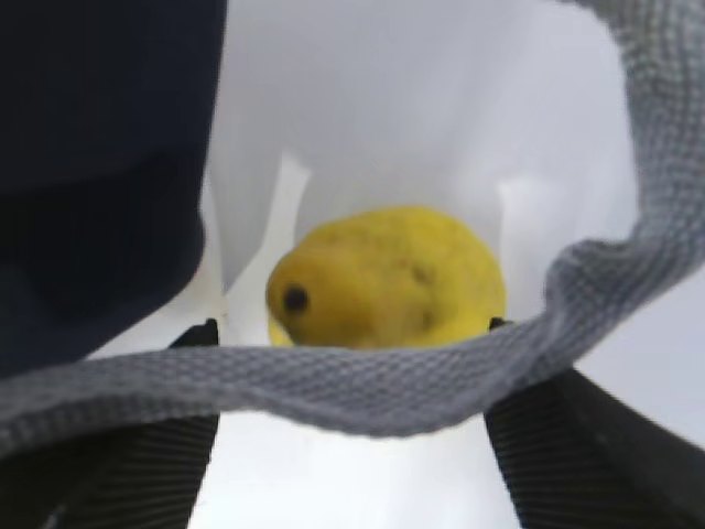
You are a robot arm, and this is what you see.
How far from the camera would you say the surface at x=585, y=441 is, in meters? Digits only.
0.075
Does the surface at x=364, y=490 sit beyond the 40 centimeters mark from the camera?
no
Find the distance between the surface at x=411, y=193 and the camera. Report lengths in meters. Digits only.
0.203
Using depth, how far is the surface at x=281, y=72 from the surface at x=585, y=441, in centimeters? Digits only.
17.4
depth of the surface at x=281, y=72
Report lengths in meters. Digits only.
0.209
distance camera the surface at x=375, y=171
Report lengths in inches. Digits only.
8.1
